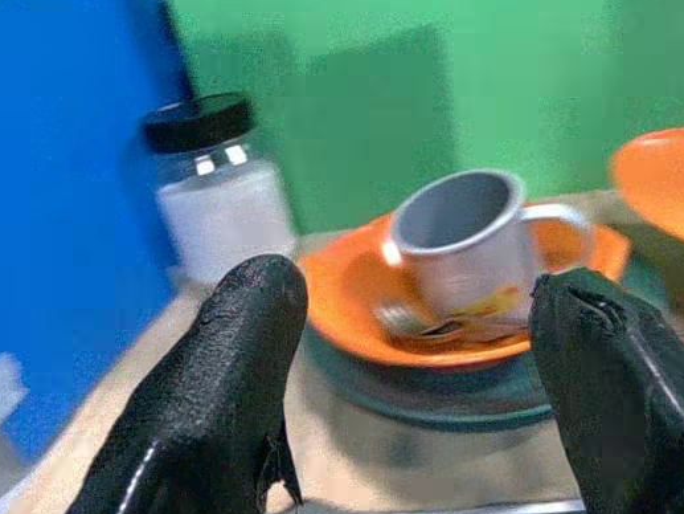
What depth does the camera see the fork @ (404,318) at?
(A) 13 inches
(B) 8 inches
Answer:
A
From the viewpoint of this shot, is the spot at (368,17) under 7.5 inches away?
(A) No
(B) Yes
Answer:
A
Along the viewing direction, how far away is the spot at (450,158)?
(A) 10 inches
(B) 20 inches
(C) 2 inches
(D) 5 inches
Answer:
B
